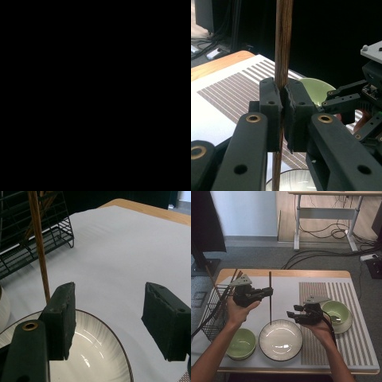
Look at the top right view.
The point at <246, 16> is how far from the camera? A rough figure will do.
Roughly 154 cm
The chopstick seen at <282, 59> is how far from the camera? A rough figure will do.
Roughly 10 cm
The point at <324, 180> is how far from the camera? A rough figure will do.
Roughly 7 cm
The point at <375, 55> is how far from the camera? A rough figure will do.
Roughly 19 cm
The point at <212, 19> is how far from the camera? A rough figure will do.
Roughly 165 cm
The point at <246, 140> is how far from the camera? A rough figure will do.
Roughly 6 cm
